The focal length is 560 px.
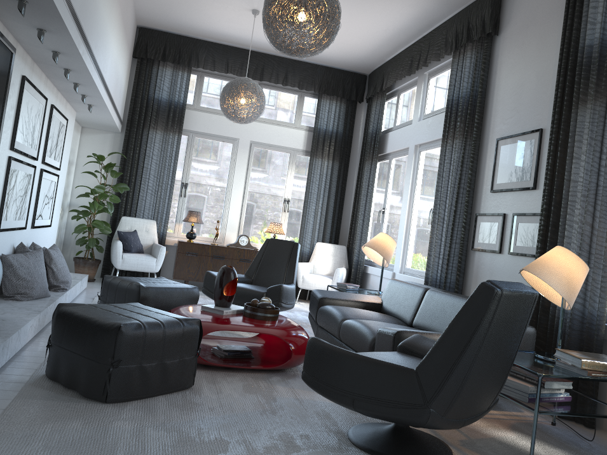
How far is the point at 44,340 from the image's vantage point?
3.68 meters

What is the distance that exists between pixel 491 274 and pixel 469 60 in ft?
6.74

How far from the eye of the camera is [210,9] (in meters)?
6.37

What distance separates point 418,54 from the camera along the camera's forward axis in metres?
6.27

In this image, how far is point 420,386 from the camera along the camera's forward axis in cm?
223

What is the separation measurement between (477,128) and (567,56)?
1.19 metres

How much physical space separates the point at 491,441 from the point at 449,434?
211 millimetres

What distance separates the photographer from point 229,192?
7.71 metres

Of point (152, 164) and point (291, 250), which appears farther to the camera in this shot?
point (152, 164)

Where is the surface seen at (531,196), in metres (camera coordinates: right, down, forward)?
(1.73, -0.24, 4.24)

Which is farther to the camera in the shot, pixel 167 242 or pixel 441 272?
pixel 167 242

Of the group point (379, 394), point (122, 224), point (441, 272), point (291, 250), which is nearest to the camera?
point (379, 394)

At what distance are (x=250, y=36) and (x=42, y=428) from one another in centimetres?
582

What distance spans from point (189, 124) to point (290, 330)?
467 centimetres

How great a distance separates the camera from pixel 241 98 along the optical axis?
5.97 metres

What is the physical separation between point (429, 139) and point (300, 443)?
4309mm

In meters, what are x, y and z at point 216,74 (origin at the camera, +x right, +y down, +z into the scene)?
(-1.19, -2.10, 7.64)

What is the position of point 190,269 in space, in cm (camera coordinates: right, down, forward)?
(-142, 53, 712)

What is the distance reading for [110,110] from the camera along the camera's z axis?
231 inches

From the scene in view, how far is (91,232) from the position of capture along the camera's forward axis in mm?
6702

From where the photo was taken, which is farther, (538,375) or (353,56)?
(353,56)

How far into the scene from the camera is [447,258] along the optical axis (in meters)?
5.10

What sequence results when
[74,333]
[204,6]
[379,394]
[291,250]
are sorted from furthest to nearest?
[204,6], [291,250], [74,333], [379,394]
